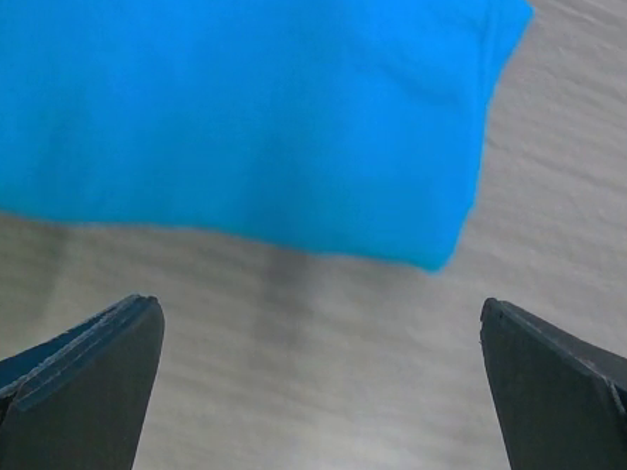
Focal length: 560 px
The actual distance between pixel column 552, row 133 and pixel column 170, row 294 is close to 19.6 cm.
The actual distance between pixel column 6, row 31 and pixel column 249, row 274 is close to 12.5 cm.
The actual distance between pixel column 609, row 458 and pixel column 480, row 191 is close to 19.0 cm.
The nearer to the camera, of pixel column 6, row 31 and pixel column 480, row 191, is pixel column 6, row 31.
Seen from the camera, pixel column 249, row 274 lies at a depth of 24.2 cm.
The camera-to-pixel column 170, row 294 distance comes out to 23.7 cm.
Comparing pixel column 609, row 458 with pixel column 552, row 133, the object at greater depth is pixel column 552, row 133.
